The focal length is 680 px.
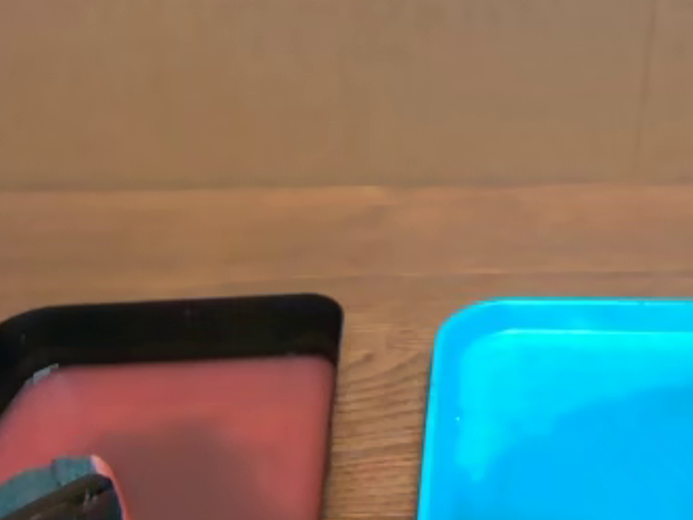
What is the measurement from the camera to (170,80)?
61.4 centimetres

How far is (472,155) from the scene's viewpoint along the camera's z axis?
23.71 inches

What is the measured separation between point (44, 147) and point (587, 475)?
0.561 m

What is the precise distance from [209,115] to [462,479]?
42.6cm

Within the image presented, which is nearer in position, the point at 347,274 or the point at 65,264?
the point at 347,274

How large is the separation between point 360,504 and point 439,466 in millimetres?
39

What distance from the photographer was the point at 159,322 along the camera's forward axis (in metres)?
0.393

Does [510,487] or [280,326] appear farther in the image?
[280,326]

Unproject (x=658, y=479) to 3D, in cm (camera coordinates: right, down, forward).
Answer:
(14.2, 10.0, 29.0)

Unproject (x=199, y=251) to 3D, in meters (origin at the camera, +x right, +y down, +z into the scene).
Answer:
(-0.108, -0.006, 0.533)

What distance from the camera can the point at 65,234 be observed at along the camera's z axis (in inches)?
22.76

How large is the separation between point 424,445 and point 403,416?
43mm

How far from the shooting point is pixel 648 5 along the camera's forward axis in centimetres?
52.3

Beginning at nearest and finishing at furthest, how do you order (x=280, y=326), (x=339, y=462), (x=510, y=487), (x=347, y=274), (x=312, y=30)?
(x=510, y=487), (x=339, y=462), (x=280, y=326), (x=347, y=274), (x=312, y=30)

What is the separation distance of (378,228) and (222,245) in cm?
12.0

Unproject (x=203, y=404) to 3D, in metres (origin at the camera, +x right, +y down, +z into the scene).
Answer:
(-0.073, 0.076, 0.370)

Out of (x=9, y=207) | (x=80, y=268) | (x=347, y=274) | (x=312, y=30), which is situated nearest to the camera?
(x=347, y=274)

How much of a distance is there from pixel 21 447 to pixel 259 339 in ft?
0.411

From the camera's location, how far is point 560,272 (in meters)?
0.461

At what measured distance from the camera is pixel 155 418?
36.4cm

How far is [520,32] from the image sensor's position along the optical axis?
54.9cm

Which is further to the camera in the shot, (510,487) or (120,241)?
(120,241)

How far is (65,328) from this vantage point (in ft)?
1.304
